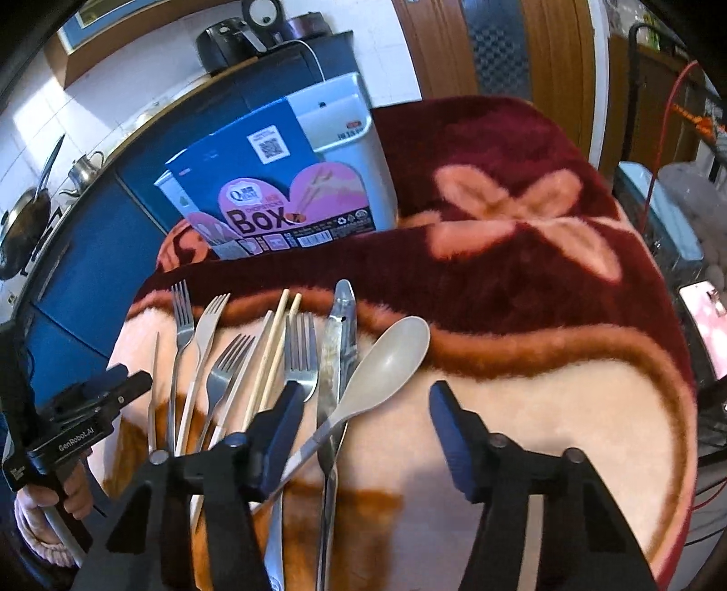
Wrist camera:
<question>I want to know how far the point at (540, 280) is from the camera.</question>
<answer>141 millimetres</answer>
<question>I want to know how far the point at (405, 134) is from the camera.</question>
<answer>284 millimetres</answer>
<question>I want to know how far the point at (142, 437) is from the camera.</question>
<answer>174 millimetres</answer>
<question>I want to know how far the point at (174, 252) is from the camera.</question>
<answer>330 millimetres</answer>
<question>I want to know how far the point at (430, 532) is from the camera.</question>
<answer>96 millimetres</answer>
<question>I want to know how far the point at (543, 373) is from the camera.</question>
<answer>117 millimetres</answer>
